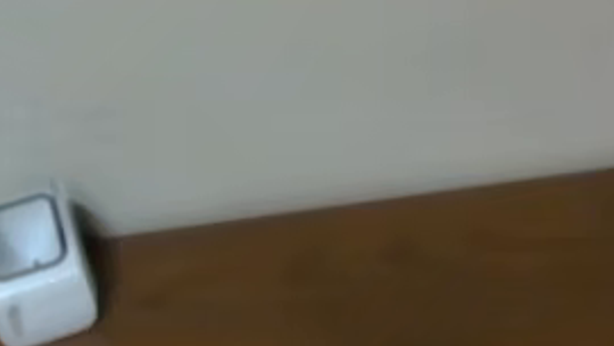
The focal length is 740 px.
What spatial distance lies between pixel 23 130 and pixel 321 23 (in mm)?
293

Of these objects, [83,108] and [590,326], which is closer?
[590,326]

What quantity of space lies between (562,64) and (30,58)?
0.467m

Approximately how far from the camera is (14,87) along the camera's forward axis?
2.127 feet

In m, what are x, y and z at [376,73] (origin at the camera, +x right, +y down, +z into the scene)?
(0.058, -0.087, 0.677)

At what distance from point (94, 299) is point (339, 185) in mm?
263

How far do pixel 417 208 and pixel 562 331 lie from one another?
0.189 metres

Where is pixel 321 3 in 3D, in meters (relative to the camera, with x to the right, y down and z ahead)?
(0.010, -0.141, 0.637)

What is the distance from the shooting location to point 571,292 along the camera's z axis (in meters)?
0.619

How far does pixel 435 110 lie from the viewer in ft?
2.307

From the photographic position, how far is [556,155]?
742 millimetres

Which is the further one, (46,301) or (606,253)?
(606,253)

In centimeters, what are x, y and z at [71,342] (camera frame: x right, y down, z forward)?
(-20.6, 14.8, 61.8)

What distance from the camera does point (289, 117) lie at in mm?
693

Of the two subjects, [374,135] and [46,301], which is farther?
[374,135]

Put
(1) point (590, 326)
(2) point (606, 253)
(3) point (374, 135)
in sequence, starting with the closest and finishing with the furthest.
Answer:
(1) point (590, 326) < (2) point (606, 253) < (3) point (374, 135)

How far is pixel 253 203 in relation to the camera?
0.741 metres

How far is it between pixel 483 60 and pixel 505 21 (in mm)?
37

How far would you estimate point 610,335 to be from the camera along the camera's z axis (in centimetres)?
58.0

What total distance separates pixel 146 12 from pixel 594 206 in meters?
0.433

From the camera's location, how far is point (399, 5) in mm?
645

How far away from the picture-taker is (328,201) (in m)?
0.747

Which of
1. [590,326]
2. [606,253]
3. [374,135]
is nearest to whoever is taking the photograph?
[590,326]
